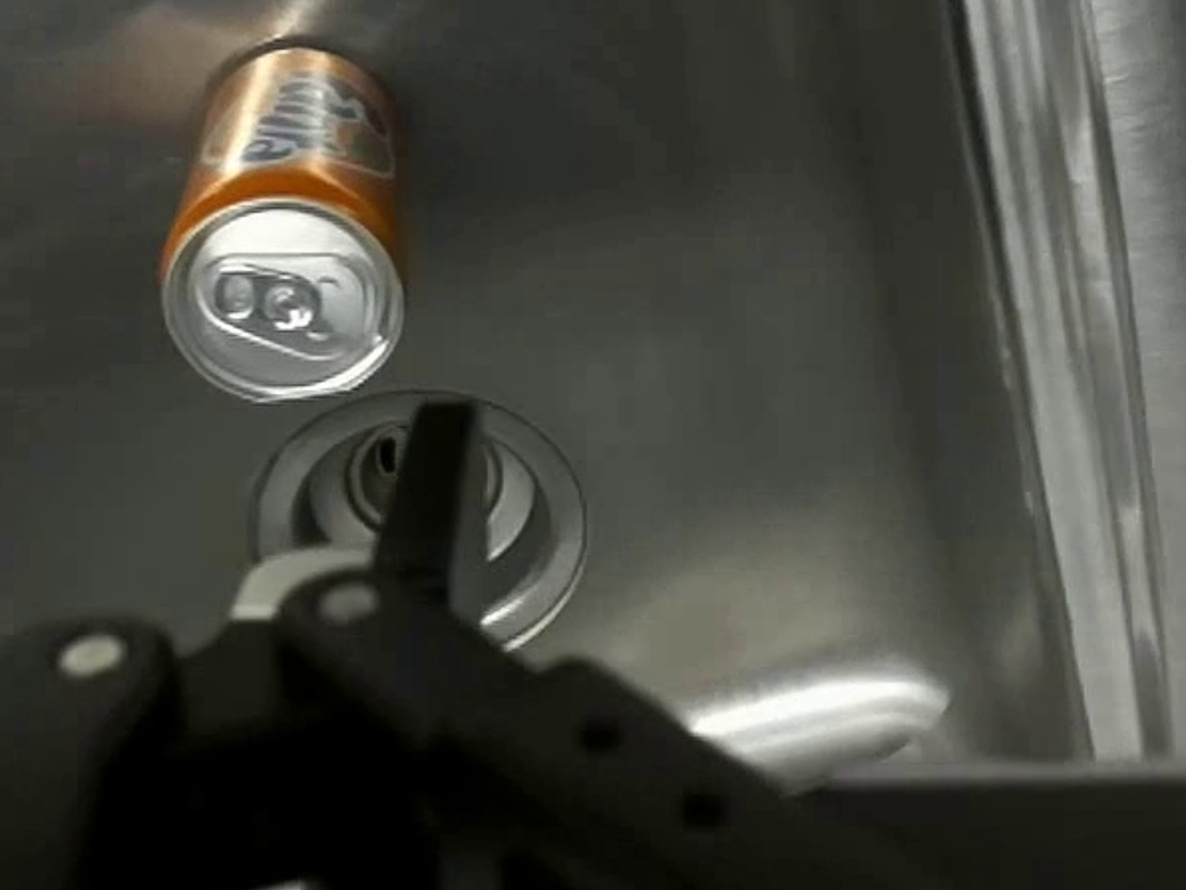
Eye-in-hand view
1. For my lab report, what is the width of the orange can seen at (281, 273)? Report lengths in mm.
51 millimetres.
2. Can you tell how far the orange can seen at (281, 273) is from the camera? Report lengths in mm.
332 millimetres.
